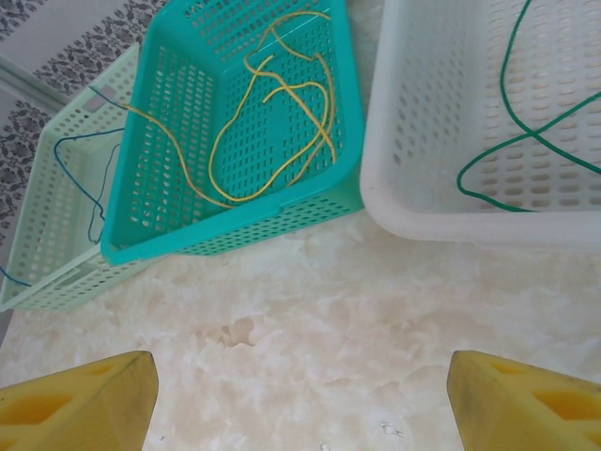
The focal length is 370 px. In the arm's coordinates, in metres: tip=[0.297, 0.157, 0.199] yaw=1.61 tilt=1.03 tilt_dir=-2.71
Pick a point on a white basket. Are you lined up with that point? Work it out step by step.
White basket: at (437, 110)
Spot straight below the gripper: (461, 394)
Offset right in the image ~ 0.028 m (measured parallel to the ground, though from here the point appears left of the landing spot)
Offset up in the image ~ 0.185 m
Image right, in the arm's axes = (cos(yaw), sin(yaw)) = (cos(1.61), sin(1.61)) = (-0.039, 0.999)
Image up, in the arm's axes = (-sin(yaw), cos(yaw)) = (-0.999, -0.039)
Move = offset right * image right + offset up * image up = 0.028 * (-0.039, 0.999) + 0.185 * (-0.999, -0.039) = (-0.186, 0.021) m
Target = tip + move = (0.297, 0.157) + (-0.186, 0.021) = (0.111, 0.178) m
Distance to move = sqrt((-0.186)**2 + 0.021**2) = 0.187 m
Lined up (within 0.02 m)? 0.187 >= 0.02, so no
